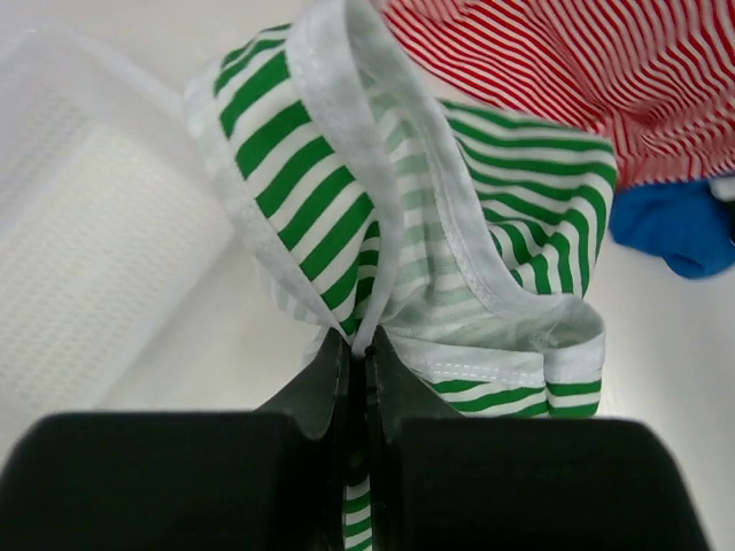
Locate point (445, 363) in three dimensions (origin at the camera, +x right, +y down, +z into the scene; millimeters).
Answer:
(23, 26, 137)

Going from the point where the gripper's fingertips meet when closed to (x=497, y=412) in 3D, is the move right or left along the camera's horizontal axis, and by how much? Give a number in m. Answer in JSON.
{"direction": "right", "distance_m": 0.044}

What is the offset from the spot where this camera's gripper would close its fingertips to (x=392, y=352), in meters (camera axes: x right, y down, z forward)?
(0.008, 0.000, -0.032)

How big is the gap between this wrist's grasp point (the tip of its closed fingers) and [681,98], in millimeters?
350

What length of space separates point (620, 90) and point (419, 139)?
0.376 m

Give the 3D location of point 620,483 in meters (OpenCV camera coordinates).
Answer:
(0.018, 0.014, 0.031)

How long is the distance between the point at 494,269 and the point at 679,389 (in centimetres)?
41.3

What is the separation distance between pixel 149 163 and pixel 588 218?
456mm

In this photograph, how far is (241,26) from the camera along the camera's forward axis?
50.3cm

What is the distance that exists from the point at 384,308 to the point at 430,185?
0.123 feet

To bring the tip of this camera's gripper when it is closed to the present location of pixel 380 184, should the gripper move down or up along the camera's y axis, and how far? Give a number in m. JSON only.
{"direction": "up", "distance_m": 0.043}

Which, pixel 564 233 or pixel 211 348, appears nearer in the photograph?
pixel 564 233

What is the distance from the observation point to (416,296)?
132 mm

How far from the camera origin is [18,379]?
42.6 centimetres

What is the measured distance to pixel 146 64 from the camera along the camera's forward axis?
1.622 ft

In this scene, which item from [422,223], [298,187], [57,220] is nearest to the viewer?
[298,187]

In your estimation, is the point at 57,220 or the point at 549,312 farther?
the point at 57,220

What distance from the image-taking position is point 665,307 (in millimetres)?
442

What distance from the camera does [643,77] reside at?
0.367m

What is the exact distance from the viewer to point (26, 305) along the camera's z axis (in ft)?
1.440

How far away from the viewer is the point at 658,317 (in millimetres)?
440

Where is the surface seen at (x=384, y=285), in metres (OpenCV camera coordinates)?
(0.004, 0.002, 0.126)

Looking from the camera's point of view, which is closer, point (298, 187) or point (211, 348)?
point (298, 187)

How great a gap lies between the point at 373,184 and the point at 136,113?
0.395m

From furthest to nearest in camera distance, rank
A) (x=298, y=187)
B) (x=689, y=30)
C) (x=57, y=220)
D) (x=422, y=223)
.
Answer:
(x=57, y=220) → (x=689, y=30) → (x=422, y=223) → (x=298, y=187)

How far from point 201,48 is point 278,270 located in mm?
493

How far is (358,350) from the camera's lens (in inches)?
5.03
